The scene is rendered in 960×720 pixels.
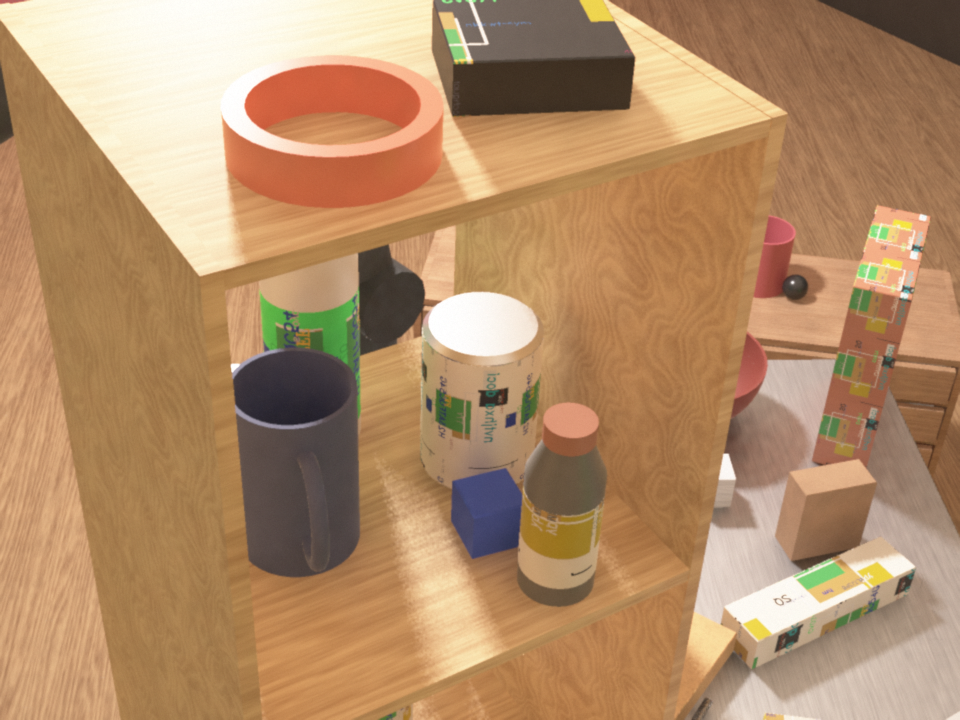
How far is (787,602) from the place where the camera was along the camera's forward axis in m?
1.201

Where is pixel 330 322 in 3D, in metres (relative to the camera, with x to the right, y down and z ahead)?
(-0.091, -0.023, 0.850)

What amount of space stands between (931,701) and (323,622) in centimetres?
60.7

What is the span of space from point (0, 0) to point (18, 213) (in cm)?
58.4

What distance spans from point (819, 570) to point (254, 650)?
693 mm

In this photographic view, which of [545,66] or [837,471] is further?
[837,471]

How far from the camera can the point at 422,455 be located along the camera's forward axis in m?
0.898

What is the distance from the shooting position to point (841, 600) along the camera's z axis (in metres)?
1.205

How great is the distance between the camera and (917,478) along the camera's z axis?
54.69 inches

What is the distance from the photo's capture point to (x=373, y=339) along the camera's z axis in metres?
1.316

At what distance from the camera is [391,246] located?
3.172 metres

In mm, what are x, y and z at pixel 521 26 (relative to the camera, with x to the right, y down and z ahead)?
(20, -158, 667)

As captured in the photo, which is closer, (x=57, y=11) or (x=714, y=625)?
(x=57, y=11)

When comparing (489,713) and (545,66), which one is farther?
(489,713)

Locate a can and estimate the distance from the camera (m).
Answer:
(479, 386), 0.831 m

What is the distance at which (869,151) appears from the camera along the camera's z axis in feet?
11.870

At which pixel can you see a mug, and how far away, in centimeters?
(298, 460), 76.7 centimeters

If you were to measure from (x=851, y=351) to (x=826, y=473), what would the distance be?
4.97 inches

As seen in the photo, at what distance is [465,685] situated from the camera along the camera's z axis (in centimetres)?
114.8
